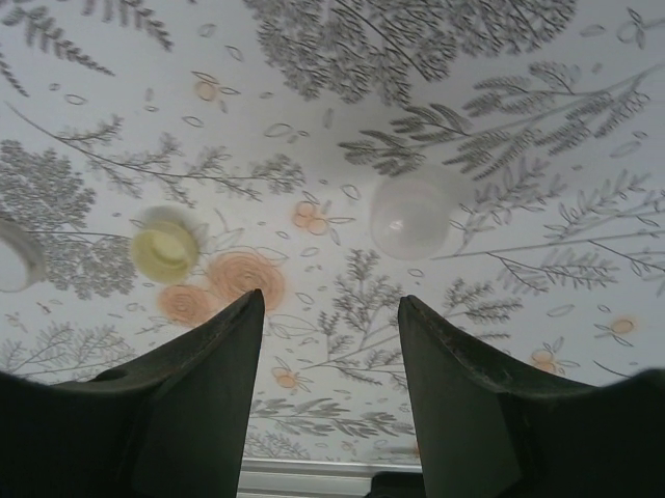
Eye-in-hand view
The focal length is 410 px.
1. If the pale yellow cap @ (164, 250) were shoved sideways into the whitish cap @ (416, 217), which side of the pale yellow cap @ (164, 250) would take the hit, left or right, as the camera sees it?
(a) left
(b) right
b
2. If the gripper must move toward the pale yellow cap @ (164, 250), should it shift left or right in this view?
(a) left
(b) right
a
